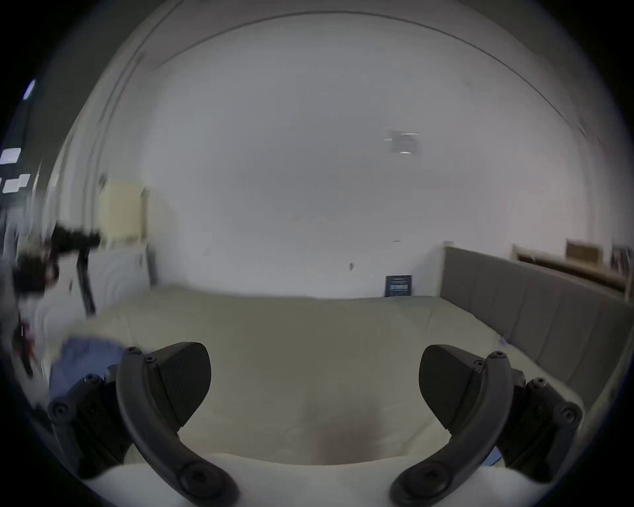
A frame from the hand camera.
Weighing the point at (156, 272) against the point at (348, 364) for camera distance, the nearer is the point at (348, 364).
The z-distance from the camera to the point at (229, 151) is 108.6 cm.
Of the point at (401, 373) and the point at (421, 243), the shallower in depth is the point at (401, 373).
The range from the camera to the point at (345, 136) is 103.7 cm.
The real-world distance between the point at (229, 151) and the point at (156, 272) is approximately 118.0 cm.
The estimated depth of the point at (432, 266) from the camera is 109.2 cm.
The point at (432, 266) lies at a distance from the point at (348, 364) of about 90.6 cm.
